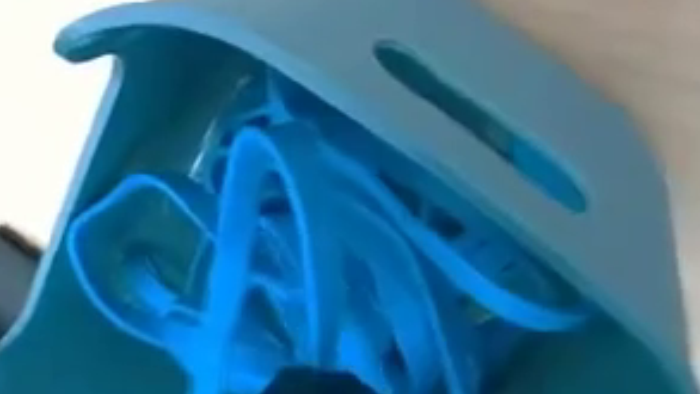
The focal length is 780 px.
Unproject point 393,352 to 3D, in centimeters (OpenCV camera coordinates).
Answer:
(0.7, 2.8, 13.9)

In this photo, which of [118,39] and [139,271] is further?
[139,271]

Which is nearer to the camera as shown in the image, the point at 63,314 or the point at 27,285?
the point at 63,314

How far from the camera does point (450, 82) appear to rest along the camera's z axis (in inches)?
4.22

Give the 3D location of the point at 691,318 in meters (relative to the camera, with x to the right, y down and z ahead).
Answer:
(0.065, 0.024, 0.156)

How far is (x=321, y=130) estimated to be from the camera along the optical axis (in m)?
0.133

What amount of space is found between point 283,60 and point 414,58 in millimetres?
25

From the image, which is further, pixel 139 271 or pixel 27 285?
pixel 27 285

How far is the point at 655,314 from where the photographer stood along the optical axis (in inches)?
3.82

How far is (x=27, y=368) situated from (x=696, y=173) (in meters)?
0.154

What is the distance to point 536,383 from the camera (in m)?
0.144

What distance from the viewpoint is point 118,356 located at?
0.197 m

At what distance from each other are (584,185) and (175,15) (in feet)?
0.190

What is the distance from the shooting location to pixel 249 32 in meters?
0.087

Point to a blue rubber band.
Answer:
(244, 347)

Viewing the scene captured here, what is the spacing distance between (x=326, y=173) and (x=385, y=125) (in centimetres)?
4.4

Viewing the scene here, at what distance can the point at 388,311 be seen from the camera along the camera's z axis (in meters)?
0.136

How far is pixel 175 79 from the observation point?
13.7cm
